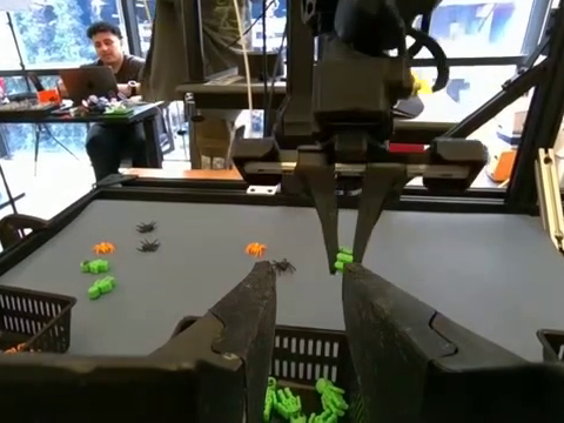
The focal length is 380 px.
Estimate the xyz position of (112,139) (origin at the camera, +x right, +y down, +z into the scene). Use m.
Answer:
(-1.072, -0.455, 2.344)

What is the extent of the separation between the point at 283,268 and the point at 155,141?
203.6 cm

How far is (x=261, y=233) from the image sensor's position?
578 millimetres

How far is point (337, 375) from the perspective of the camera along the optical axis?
32.1cm

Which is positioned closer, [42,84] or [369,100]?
[369,100]

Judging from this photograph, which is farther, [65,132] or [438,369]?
[65,132]

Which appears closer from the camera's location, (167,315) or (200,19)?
(167,315)

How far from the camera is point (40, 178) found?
314.1cm

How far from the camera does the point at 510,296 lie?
0.446 metres

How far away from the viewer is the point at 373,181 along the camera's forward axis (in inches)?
10.74

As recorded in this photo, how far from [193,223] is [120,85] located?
201.0cm

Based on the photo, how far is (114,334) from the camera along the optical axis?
38.3 cm

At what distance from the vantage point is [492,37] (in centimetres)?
306.2

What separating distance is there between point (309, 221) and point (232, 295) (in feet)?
1.745

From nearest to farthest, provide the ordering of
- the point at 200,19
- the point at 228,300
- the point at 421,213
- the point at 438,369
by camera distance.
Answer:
the point at 438,369, the point at 228,300, the point at 421,213, the point at 200,19

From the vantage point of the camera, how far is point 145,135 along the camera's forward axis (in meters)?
2.265

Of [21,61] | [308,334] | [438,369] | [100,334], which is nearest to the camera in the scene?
[438,369]

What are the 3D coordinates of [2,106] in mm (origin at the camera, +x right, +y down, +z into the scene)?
(-1488, -561, 1940)

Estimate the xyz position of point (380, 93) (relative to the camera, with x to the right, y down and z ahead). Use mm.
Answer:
(61, -74, 241)

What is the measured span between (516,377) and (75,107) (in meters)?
2.349

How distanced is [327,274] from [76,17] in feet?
11.294

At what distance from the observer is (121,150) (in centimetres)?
238.0

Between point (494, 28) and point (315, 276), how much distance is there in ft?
11.048
